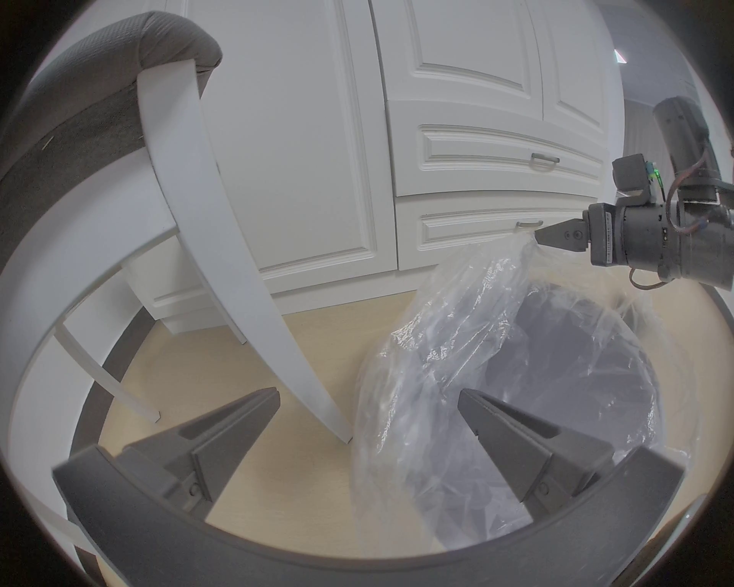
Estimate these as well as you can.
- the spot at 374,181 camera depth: 35 centimeters.
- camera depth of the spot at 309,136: 28 centimeters.
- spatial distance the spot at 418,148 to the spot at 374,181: 10 centimeters.
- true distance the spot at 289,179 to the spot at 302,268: 20 centimeters.
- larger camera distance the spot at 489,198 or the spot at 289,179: The spot at 489,198.
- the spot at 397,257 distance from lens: 47 centimeters.
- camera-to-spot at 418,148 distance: 31 centimeters.
